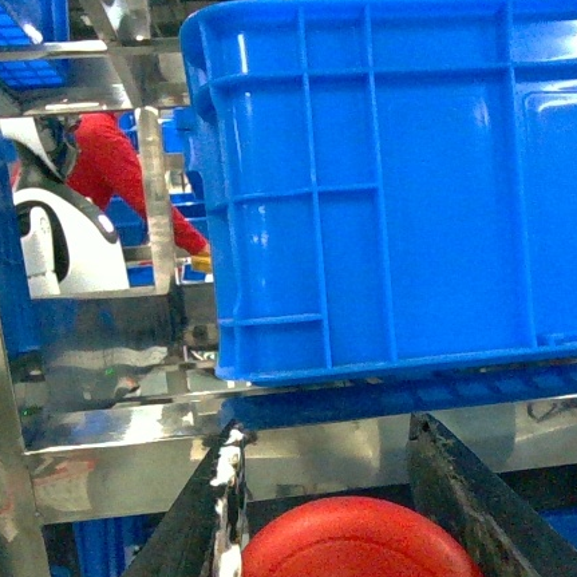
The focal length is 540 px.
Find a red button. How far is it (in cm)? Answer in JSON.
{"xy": [358, 564], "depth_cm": 7.0}
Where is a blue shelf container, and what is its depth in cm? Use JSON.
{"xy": [445, 182], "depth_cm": 23.5}
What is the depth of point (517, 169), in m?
0.24
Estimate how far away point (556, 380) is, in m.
0.28
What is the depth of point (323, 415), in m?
0.26
